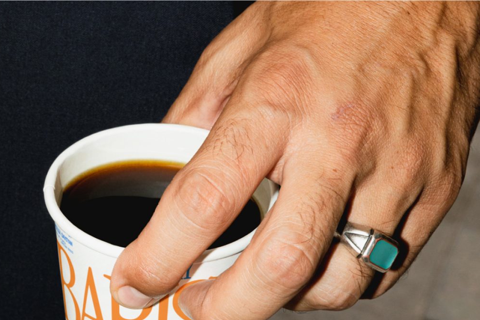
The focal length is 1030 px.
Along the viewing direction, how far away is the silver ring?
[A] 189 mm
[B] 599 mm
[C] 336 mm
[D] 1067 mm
[C] 336 mm
